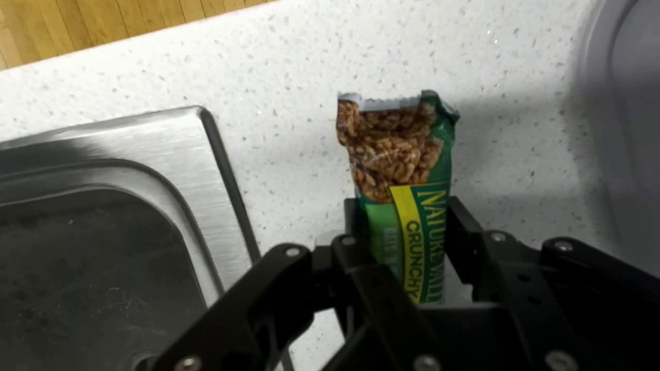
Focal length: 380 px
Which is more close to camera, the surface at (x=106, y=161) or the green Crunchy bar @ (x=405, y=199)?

The green Crunchy bar @ (x=405, y=199).

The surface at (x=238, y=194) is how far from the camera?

Approx. 9.0 inches.

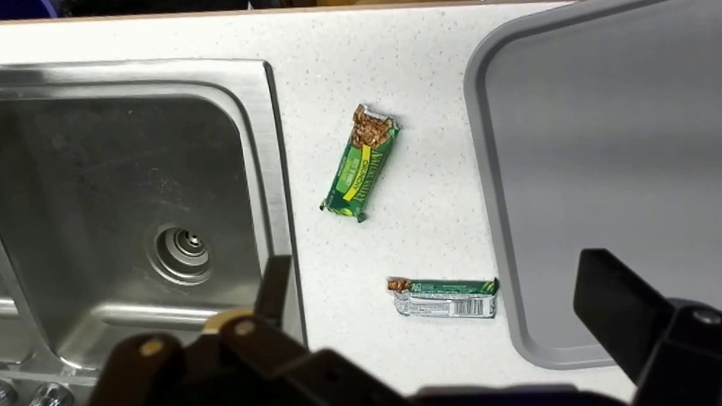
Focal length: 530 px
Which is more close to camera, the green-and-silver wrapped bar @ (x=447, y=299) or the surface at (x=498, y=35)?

The surface at (x=498, y=35).

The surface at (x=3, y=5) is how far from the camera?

Approx. 35.3 inches.

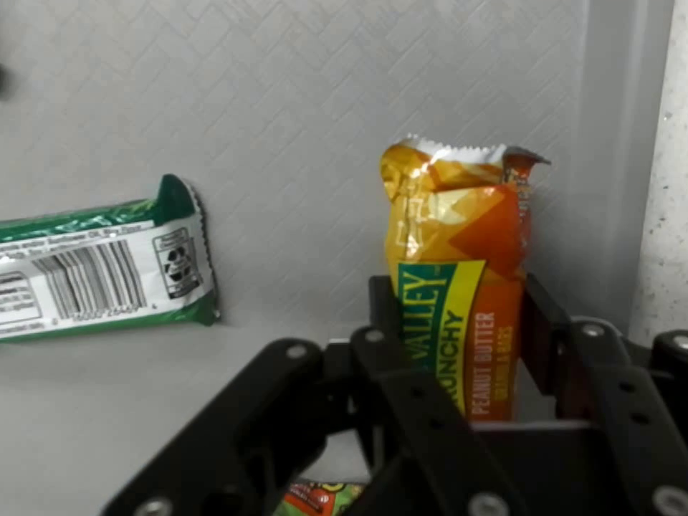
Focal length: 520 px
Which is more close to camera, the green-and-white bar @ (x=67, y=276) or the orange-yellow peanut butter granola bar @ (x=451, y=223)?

The orange-yellow peanut butter granola bar.

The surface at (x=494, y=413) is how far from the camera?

Approx. 6.2 inches.

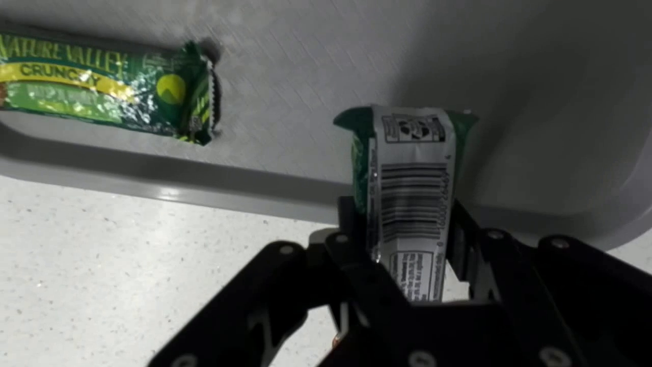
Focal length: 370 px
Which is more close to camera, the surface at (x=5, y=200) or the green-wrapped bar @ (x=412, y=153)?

The green-wrapped bar @ (x=412, y=153).

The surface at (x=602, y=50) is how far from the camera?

Approx. 7.6 inches.

